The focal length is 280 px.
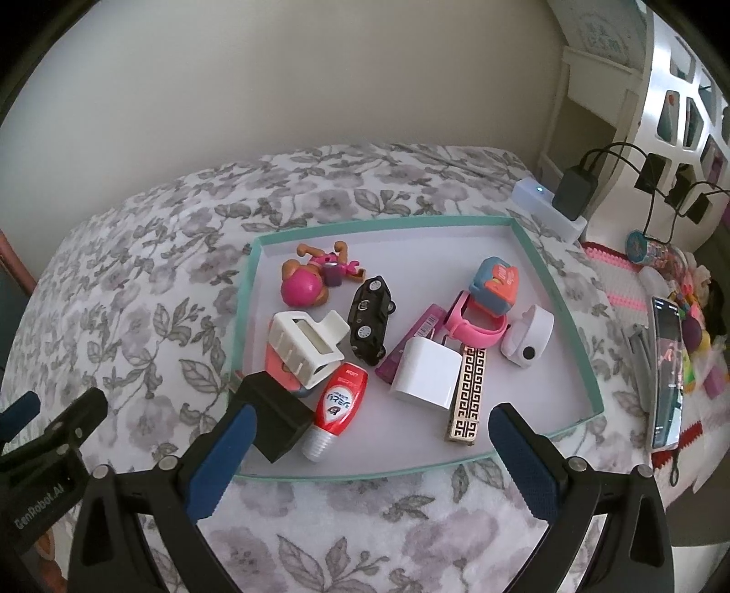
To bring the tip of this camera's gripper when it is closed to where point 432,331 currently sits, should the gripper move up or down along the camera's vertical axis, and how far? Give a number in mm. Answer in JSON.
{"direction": "up", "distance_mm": 28}

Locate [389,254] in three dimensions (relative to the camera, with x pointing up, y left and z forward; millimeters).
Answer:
(71, -21, 290)

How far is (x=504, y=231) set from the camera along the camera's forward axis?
0.965ft

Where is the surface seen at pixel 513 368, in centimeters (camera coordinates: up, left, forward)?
(-4.1, -12.5, 22.0)

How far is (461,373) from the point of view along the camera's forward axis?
0.664ft

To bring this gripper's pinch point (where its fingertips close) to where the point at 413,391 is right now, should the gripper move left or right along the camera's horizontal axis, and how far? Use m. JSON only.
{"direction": "right", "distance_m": 0.028}

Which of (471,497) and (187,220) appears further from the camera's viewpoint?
(187,220)

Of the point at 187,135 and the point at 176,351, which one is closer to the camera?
the point at 176,351

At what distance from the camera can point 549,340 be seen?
231mm

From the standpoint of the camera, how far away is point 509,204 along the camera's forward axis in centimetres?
34.6

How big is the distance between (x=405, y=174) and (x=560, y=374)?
0.34 metres

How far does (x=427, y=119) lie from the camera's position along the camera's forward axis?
1.439 ft

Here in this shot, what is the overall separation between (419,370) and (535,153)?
1.985 ft

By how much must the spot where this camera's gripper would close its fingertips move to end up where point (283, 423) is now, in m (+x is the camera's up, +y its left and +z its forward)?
(-0.028, 0.056, 0.034)

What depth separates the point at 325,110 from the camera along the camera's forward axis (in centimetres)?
42.2

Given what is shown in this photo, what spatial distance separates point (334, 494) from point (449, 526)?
0.293 ft

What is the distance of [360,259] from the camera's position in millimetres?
288

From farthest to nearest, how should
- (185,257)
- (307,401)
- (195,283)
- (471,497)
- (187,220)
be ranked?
(187,220) > (185,257) > (195,283) > (307,401) > (471,497)

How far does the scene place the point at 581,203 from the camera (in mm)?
260

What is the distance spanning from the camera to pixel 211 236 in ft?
1.08

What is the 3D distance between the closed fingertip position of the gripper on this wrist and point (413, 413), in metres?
0.09

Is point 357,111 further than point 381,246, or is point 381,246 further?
point 357,111

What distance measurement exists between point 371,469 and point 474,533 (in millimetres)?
96

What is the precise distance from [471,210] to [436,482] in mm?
319

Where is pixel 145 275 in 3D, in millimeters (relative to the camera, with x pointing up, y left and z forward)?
(67, 325, 306)

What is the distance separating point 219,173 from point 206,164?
10.0 cm

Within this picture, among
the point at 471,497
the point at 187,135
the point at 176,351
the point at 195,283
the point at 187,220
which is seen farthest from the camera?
the point at 187,135
